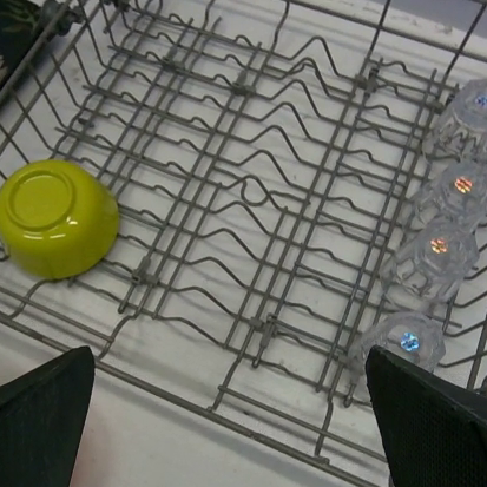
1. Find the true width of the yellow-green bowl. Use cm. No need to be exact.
It measures about 10 centimeters.
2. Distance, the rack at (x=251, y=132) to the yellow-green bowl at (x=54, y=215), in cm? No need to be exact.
22 centimeters or so.
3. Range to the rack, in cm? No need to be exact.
Looks like 48 centimeters.
